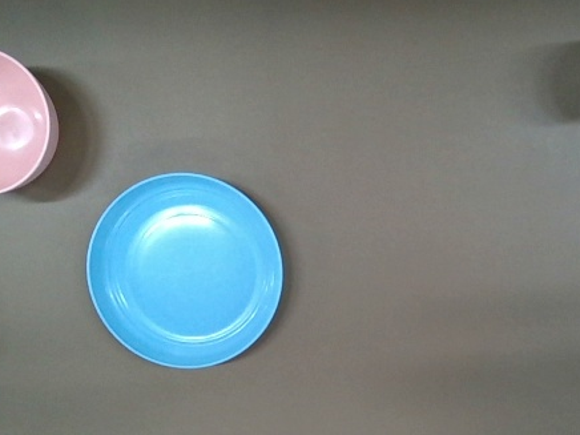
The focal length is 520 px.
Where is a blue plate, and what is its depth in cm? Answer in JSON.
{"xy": [182, 256], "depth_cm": 53.6}
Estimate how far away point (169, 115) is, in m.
0.52
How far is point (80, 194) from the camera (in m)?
0.54
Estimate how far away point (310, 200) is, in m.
0.53
